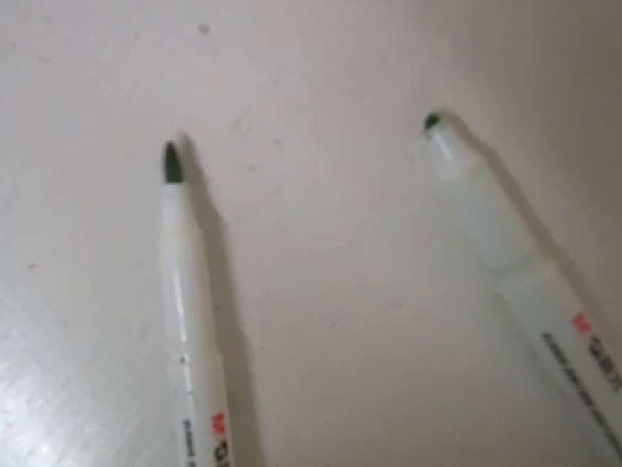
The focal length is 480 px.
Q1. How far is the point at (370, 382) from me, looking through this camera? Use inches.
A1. 3.7 in.

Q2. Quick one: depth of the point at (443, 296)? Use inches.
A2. 3.8 in.

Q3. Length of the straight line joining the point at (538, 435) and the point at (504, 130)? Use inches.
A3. 2.2 in.

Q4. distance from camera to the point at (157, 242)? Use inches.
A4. 3.3 in.

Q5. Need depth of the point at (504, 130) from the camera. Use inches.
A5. 3.9 in.

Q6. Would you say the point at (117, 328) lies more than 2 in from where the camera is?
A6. Yes.

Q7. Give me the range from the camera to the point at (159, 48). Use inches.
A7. 3.3 in.

